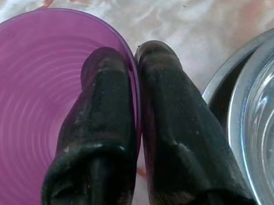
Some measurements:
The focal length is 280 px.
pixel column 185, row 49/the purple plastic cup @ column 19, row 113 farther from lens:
pixel column 185, row 49
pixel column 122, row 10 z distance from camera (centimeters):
22.9
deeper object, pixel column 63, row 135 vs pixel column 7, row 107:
pixel column 7, row 107
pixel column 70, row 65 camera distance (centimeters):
12.6
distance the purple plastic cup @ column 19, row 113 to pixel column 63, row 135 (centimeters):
7.0
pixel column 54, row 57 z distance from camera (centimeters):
12.1
